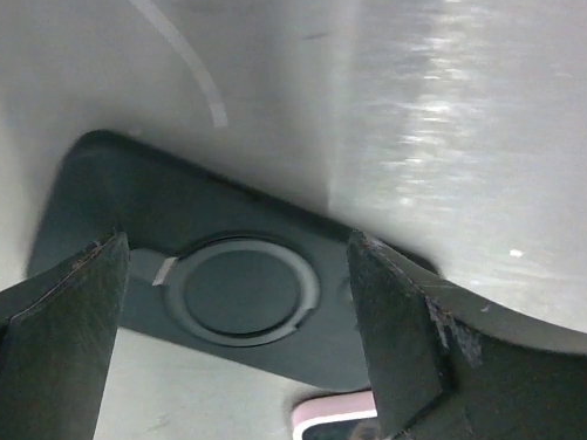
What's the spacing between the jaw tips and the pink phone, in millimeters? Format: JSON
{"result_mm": 127}
